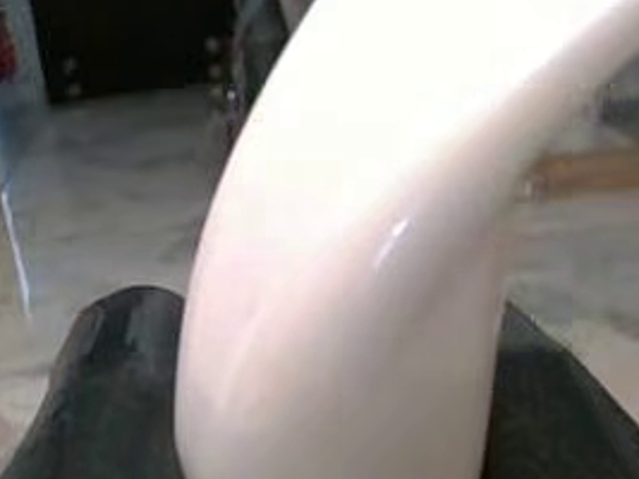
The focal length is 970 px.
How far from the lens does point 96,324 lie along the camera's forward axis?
77 millimetres

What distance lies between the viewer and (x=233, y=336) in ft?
0.191

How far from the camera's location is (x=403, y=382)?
5.7cm

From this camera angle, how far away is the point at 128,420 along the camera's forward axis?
64 mm

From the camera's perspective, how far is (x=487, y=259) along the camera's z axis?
5.8cm

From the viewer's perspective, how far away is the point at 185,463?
62mm
